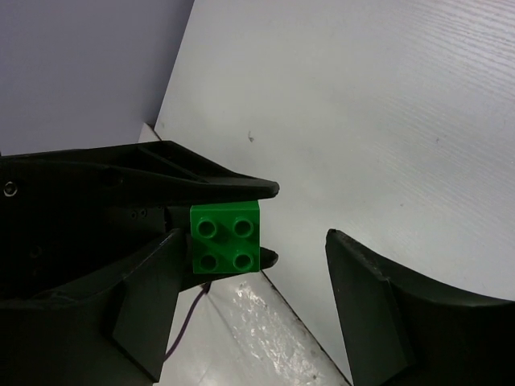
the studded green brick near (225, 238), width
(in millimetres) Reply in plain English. The studded green brick near (225, 238) measures 31 millimetres across.
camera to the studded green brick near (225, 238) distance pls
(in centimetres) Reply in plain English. The camera sees the studded green brick near (225, 238) at a depth of 14.8 centimetres.
